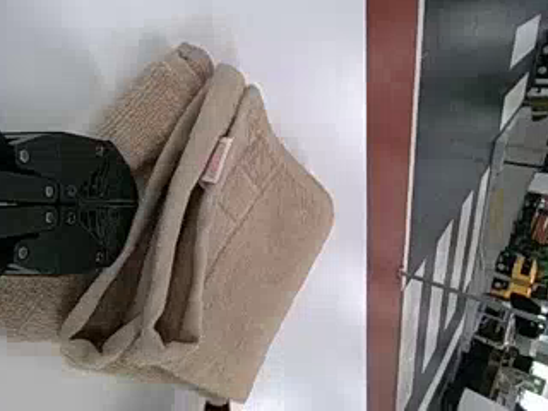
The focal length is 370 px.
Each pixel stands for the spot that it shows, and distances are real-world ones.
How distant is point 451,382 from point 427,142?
22.439 ft

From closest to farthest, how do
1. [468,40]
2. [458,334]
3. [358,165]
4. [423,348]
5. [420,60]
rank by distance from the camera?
[358,165] → [420,60] → [468,40] → [423,348] → [458,334]

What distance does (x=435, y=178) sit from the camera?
12.415ft

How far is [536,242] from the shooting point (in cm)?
973.0

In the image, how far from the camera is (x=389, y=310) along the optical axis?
3544mm

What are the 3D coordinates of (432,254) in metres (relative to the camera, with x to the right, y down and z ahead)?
(1.827, 0.565, 4.348)

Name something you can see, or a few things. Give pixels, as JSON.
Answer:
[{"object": "pale tag", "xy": [216, 160]}]

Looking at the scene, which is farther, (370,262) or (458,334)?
(458,334)

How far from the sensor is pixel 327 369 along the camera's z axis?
1.750 feet

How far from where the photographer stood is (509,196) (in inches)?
328.14

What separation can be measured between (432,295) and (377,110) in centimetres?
325.4

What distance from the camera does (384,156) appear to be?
2.664 metres

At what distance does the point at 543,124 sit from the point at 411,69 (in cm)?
781.0

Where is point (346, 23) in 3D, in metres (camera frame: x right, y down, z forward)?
(0.072, -0.181, 0.369)

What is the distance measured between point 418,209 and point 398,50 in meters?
1.625

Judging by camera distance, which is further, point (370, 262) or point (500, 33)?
point (500, 33)

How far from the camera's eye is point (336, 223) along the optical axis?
0.446 metres

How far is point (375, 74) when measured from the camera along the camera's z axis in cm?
227.9
